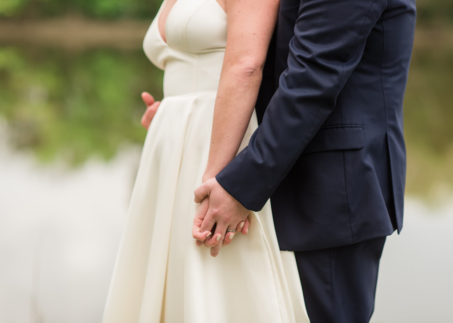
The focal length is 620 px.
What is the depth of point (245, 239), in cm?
146.7
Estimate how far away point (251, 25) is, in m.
1.420
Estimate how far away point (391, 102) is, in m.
1.447
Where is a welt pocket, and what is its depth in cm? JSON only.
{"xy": [337, 138], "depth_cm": 140.8}
